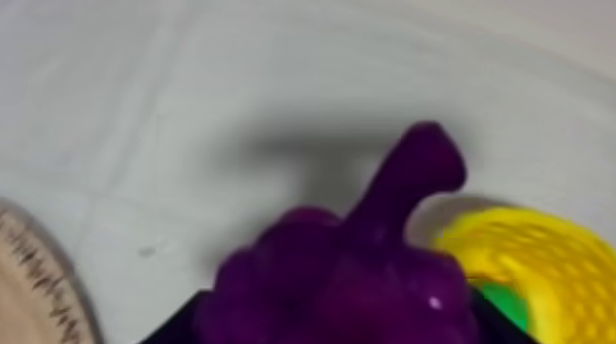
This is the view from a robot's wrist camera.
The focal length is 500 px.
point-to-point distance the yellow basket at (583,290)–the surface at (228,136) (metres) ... 0.281
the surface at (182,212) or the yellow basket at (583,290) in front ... yellow basket at (583,290)
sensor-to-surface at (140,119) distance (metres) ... 0.378
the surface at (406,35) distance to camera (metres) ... 0.385
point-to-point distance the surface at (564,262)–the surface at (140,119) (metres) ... 0.329
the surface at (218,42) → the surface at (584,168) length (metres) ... 0.315
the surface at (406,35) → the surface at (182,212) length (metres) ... 0.223
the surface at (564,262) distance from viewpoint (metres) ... 0.292
